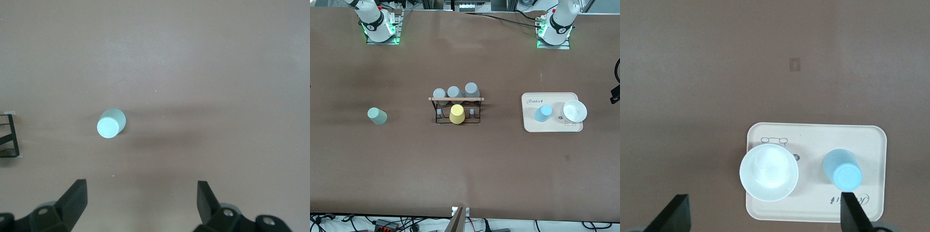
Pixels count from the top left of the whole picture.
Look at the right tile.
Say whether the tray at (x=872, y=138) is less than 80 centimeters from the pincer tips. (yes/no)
Yes
